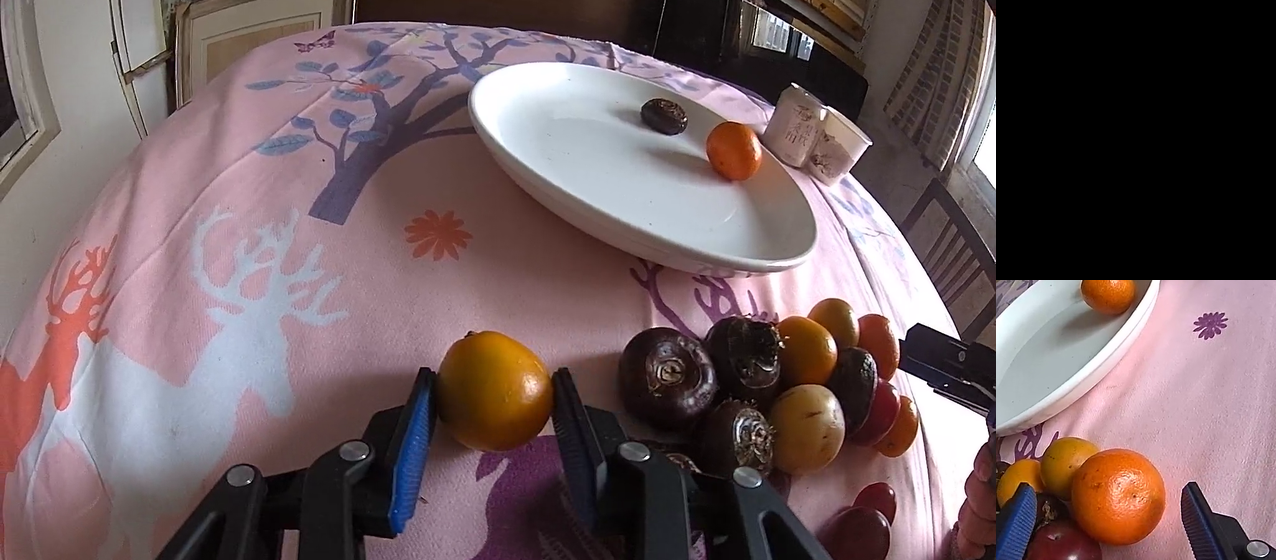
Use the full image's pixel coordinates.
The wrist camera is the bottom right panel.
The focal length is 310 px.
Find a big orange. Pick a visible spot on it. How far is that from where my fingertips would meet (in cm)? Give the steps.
Where the fingertips would meet: pixel (1112, 496), depth ~ 12.9 cm
Big orange: pixel (1118, 495), depth ~ 12.7 cm
Ahead = object depth - fingertip depth = 12.7 - 12.9 = -0.2 cm
Right of the fingertips ~ 0.3 cm
Down from the fingertips ~ -0.1 cm
Total distance = sqrt(ahead**2 + right**2 + down**2) = sqrt((-0.2)**2 + 0.3**2 + (-0.1)**2) = 0.4 cm
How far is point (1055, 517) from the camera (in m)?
0.16
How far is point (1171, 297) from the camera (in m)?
0.25
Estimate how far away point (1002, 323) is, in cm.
37.6
